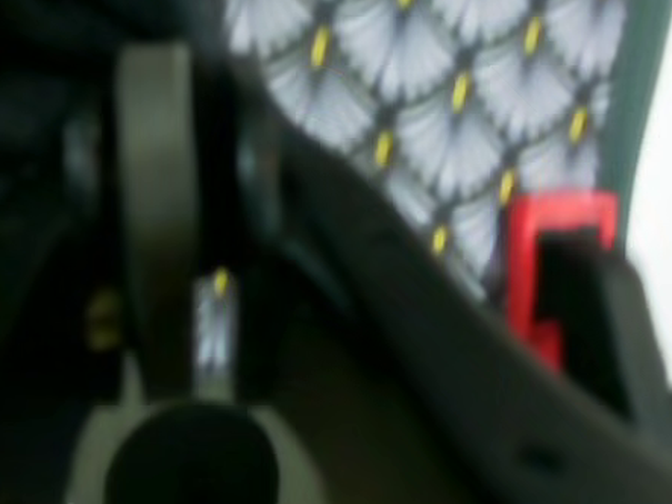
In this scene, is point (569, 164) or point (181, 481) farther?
point (181, 481)

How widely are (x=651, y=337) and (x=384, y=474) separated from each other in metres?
0.159

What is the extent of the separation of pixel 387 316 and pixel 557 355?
17.1cm

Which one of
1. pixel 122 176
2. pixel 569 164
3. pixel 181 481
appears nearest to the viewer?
pixel 122 176

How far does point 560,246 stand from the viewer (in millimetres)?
222

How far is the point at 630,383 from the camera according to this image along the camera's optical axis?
21.3 cm

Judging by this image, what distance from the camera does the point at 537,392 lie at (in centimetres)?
6.8

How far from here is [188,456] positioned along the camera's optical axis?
971mm

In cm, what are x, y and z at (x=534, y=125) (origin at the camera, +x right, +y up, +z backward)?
(5.0, 3.3, -22.4)

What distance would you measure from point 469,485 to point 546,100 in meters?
0.178

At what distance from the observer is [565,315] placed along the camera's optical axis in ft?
0.742

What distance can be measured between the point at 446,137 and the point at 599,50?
49 millimetres

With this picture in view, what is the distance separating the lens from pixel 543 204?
9.01 inches

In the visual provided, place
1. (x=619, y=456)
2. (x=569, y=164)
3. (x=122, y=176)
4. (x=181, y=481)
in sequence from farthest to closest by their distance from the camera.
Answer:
(x=181, y=481) > (x=569, y=164) > (x=122, y=176) > (x=619, y=456)

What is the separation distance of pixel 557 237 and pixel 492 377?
6.41 inches

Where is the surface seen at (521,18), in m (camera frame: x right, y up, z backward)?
(0.045, 0.059, -0.214)

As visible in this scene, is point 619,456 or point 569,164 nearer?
point 619,456

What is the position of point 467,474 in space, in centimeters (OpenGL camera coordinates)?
(0.9, -1.5, -6.1)

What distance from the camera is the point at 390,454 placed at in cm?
7.1

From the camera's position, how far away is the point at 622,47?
0.754 ft

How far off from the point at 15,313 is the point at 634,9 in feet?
0.667

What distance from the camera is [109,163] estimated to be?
0.092m
